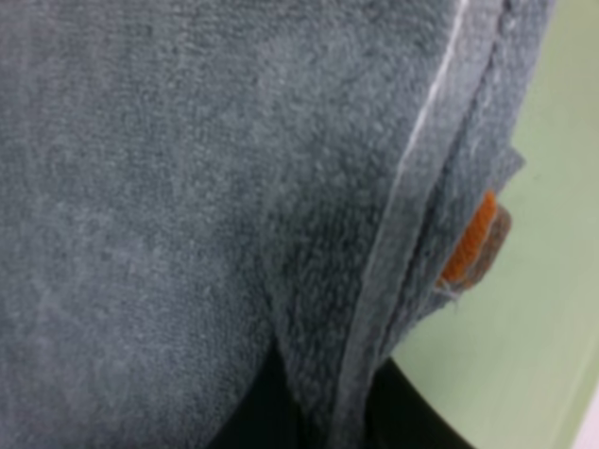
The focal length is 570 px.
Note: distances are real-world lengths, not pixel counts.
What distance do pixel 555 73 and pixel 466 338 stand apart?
14.6cm

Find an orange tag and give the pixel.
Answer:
[474, 239]

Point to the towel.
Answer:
(187,187)

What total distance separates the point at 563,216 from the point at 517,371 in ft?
0.312

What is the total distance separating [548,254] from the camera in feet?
1.077

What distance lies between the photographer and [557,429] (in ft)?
1.240

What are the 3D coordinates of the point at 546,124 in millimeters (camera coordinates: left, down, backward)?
(-128, -52, -301)

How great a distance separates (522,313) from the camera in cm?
33.2

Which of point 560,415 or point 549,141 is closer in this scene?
point 549,141

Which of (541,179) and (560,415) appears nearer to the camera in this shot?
(541,179)

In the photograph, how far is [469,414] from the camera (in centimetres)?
33.3

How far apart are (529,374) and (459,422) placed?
0.183ft

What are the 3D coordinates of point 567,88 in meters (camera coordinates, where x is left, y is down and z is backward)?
(-0.139, -0.071, -0.301)

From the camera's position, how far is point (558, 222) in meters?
0.325

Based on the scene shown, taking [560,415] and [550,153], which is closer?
[550,153]

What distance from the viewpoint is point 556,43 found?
0.949ft

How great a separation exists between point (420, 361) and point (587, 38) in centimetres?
18.8

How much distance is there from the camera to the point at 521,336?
13.25 inches

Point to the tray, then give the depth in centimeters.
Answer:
(555, 235), 32.7 centimeters

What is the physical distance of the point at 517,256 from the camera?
31.7cm
